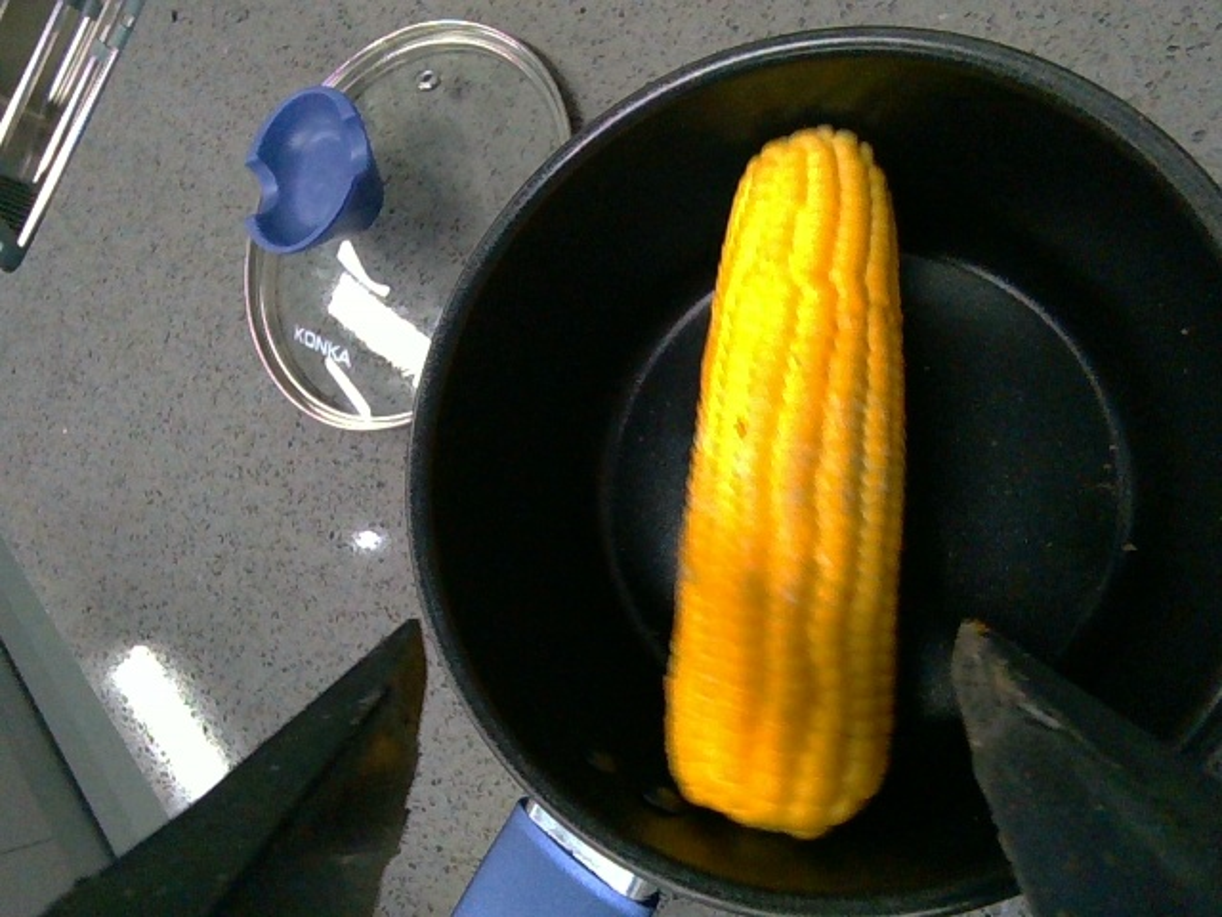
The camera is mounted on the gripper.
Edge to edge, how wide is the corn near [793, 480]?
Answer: 4.9 cm.
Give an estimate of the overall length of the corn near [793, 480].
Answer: 16.0 cm.
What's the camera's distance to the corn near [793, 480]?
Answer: 16.5 cm.
